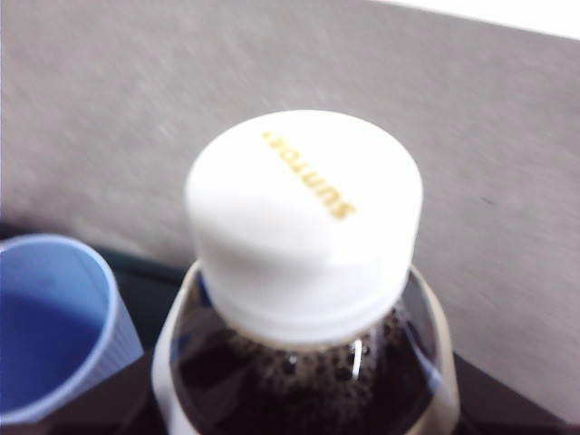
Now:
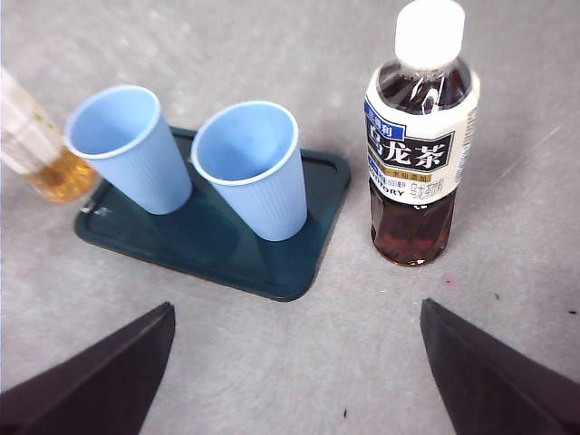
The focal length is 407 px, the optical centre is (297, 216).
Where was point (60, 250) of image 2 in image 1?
out of view
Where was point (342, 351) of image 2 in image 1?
out of view
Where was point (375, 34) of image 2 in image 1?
[257, 99]
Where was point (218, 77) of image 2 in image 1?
[38, 128]
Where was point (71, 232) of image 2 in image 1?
out of view
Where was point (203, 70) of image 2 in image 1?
[16, 114]
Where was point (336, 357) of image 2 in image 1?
out of view
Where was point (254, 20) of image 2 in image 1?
[101, 51]
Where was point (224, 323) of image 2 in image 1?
out of view
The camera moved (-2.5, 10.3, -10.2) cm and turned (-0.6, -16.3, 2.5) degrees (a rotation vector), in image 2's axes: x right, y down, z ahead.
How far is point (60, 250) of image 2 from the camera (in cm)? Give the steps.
In image 1: out of view, so can't triangulate
Depth by eye ≈ 42.7 cm
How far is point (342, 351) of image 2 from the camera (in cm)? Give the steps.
In image 1: out of view, so can't triangulate
Depth by eye ≈ 32.1 cm
